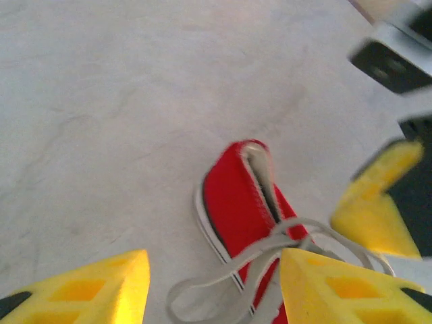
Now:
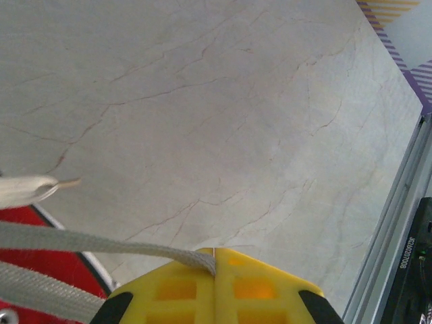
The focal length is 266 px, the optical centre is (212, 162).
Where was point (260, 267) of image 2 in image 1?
on the gripper
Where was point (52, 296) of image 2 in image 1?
out of view
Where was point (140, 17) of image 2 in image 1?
[345, 158]
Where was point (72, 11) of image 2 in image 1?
[313, 157]
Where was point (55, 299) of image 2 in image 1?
out of view
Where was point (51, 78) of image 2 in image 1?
[310, 198]
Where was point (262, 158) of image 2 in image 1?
out of view
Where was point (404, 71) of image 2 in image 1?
out of view
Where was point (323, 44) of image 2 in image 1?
out of view
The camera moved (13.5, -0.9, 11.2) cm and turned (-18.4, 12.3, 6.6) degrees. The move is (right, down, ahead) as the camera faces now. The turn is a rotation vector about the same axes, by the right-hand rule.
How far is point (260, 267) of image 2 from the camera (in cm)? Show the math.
Match in image 1: it moves with the camera, so can't triangulate
Estimated depth ≈ 7.5 cm
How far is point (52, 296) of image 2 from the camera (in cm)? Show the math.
Match in image 1: out of view, so can't triangulate
Estimated depth ≈ 11.5 cm
